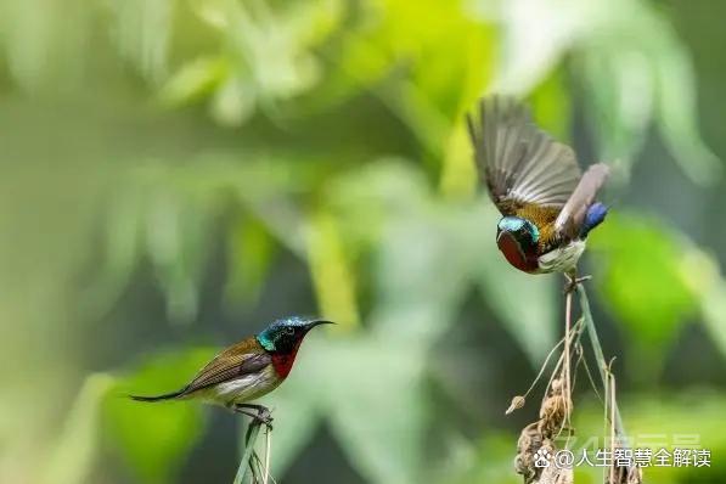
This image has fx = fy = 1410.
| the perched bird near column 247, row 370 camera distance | 65 centimeters |
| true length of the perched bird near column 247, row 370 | 10 centimeters |
